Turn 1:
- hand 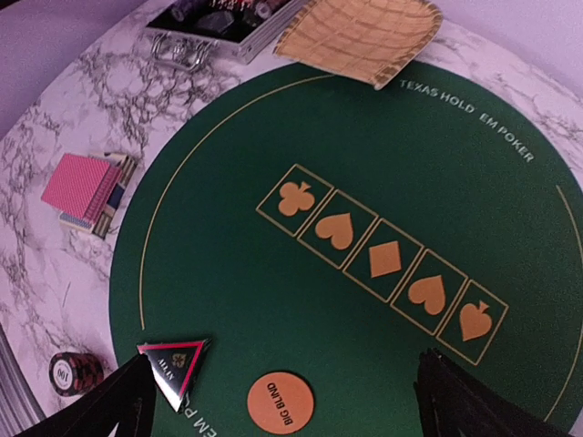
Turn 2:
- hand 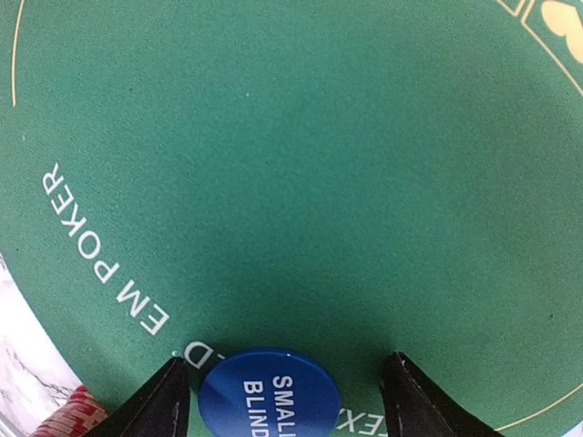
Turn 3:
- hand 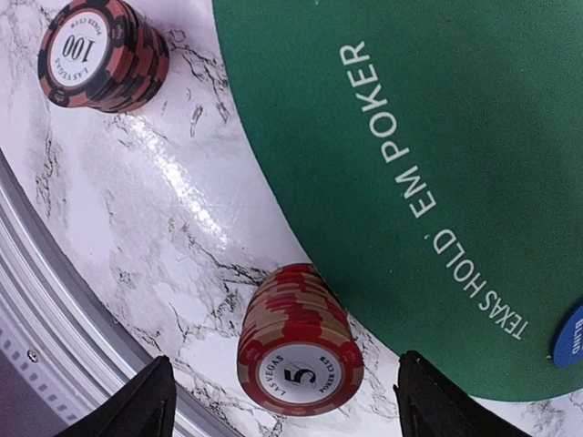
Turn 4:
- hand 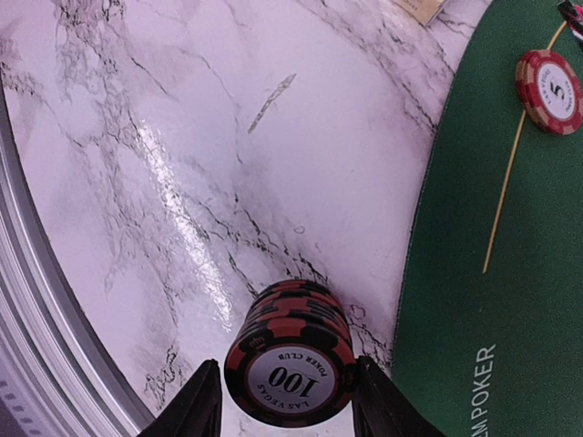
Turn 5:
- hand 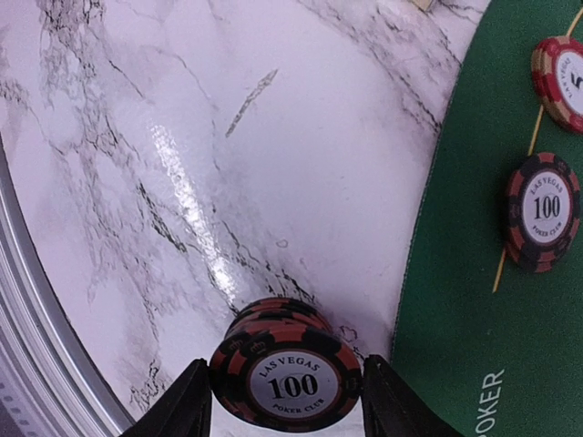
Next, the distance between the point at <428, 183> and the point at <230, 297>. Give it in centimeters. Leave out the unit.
7.9
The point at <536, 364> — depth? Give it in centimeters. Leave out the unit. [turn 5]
9.8
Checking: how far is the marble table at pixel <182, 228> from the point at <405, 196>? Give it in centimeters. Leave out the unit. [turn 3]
9.1
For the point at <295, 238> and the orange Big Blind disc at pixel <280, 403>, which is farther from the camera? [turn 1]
point at <295, 238>
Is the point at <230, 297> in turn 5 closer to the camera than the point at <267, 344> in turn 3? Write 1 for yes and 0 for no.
0
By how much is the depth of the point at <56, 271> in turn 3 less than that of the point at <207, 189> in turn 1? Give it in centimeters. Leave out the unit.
14.8
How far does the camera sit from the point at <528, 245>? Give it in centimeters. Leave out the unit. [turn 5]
8.7
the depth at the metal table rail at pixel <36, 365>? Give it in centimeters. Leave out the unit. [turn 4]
13.2
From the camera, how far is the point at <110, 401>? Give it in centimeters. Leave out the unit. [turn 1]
6.4
